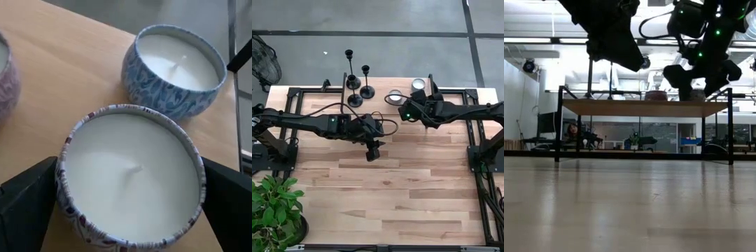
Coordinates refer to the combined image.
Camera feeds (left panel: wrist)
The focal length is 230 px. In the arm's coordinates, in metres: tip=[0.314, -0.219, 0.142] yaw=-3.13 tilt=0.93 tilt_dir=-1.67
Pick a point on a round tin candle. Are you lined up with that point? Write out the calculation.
Round tin candle: at (129, 174)
Going straight down, the gripper lands at: (130, 165)
Error right in the picture ≈ -0.003 m
Error up in the picture ≈ -0.009 m
Picture right, in the arm's axes = (cos(yaw), sin(yaw)) = (cos(-3.13), sin(-3.13)) = (-1.000, -0.012)
Picture up, in the arm's axes = (-sin(yaw), cos(yaw)) = (0.012, -1.000)
Move = error right × picture right + error up × picture up = -0.003 × (-1.000, -0.012) + (-0.009) × (0.012, -1.000) = (0.003, 0.009) m
Target = tip + move = (0.314, -0.219) + (0.003, 0.009) = (0.317, -0.210) m
Distance to move = √(0.003² + 0.009²) = 0.009 m
Lined up (within 0.02 m)? 0.009 < 0.02, so yes
